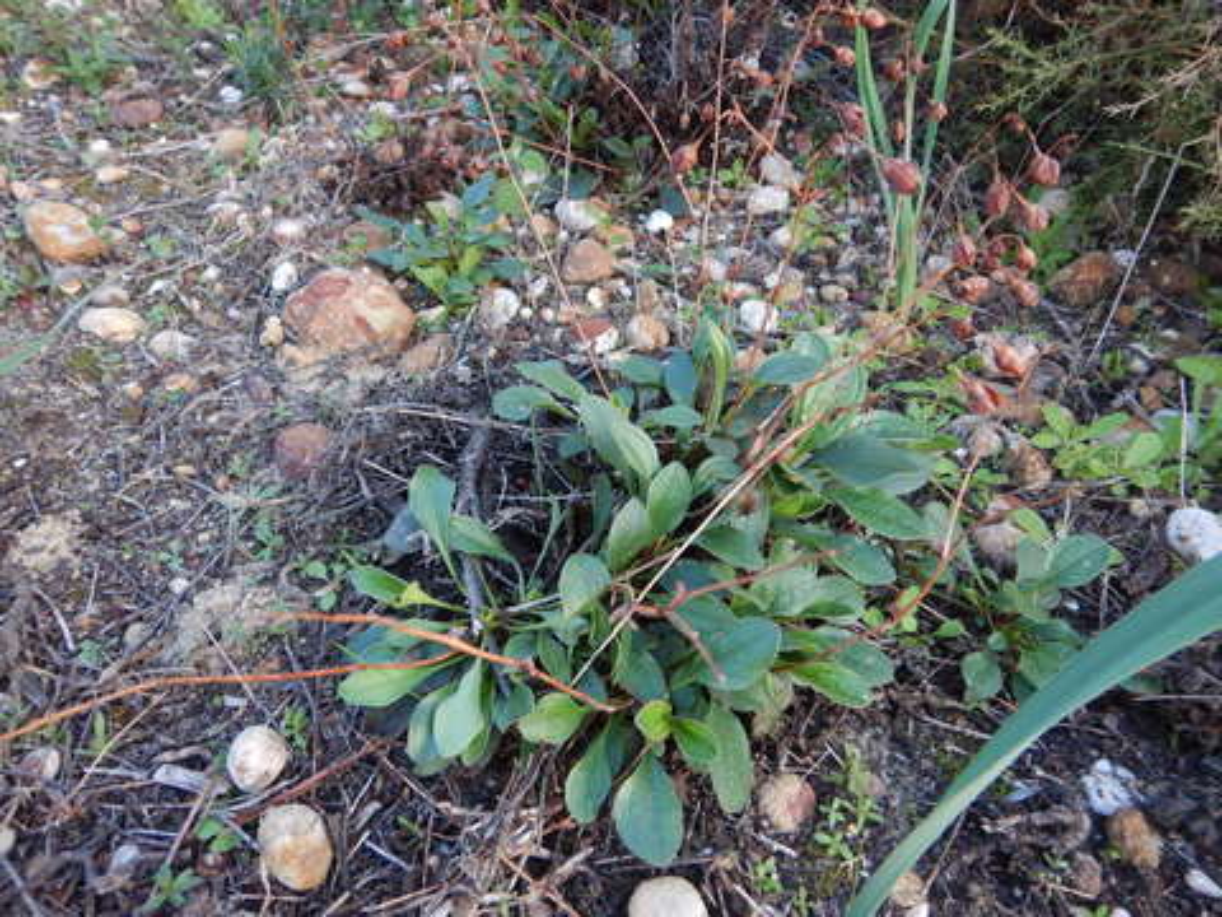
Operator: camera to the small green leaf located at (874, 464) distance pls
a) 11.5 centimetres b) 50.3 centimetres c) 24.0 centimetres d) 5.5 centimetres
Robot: b
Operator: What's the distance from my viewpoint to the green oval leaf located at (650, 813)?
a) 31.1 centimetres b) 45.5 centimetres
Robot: b
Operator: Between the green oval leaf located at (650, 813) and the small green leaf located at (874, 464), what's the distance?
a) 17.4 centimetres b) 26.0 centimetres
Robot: a
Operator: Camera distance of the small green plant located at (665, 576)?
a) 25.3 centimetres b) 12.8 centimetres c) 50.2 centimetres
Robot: c
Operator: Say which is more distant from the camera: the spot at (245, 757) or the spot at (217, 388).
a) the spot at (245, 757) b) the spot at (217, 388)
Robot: b
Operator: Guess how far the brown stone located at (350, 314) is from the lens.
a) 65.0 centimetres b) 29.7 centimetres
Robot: a
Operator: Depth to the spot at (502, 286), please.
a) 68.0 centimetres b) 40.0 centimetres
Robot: a
